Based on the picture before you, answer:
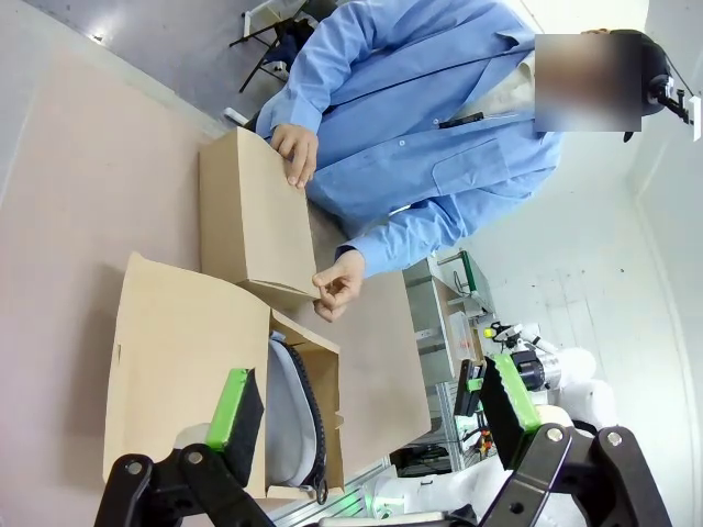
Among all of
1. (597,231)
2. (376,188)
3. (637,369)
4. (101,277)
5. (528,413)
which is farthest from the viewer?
(597,231)

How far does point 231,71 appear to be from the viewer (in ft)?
7.125

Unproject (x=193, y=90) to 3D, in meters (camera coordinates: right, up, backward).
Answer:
(-0.817, 0.928, -1.818)

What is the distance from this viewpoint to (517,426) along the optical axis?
0.098 m

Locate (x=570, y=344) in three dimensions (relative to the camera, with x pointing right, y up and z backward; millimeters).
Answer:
(1775, -606, -2856)

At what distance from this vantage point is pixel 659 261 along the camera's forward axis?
2.633 metres

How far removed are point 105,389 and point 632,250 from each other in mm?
3598

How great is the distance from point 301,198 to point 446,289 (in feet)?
5.606

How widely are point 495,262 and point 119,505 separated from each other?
140.42 inches

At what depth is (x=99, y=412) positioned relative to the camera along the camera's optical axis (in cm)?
33.2

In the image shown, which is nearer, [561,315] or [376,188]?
[376,188]

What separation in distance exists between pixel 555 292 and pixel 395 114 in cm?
287.1

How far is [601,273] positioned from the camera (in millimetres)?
2875

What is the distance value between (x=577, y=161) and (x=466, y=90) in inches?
110.48

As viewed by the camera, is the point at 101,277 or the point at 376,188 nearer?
the point at 101,277

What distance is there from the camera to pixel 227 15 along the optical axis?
2.282 m

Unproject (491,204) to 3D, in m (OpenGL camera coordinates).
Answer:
(0.296, 0.136, -0.799)

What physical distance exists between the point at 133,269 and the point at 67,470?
8.51 inches

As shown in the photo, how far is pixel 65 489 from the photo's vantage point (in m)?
0.264

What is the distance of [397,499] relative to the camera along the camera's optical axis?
3.163 ft

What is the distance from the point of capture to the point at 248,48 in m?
2.408

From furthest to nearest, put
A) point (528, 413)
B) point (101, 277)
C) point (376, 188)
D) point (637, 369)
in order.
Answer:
point (637, 369) > point (376, 188) > point (101, 277) > point (528, 413)

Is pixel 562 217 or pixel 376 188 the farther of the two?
pixel 562 217
